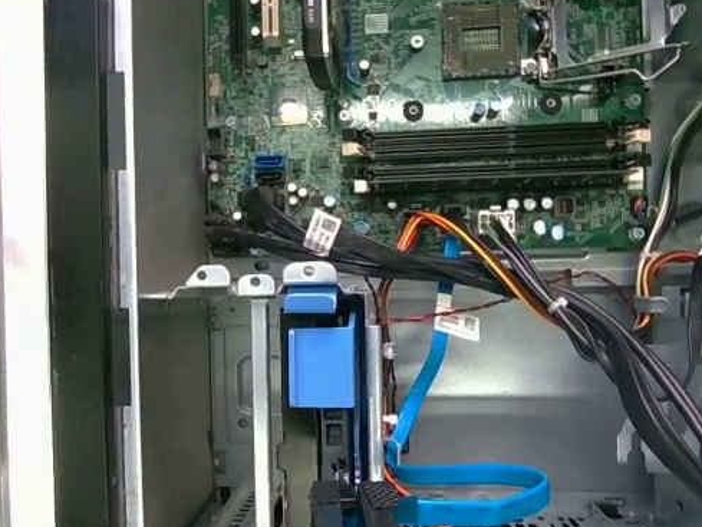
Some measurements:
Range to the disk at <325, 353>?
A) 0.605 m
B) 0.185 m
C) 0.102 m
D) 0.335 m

B)

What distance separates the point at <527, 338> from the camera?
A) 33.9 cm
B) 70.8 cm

A)

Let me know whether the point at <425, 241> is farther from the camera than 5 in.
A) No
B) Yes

B)

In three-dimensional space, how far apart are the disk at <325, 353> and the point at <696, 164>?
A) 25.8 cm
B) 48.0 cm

A)

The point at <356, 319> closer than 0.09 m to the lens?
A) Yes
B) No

B)

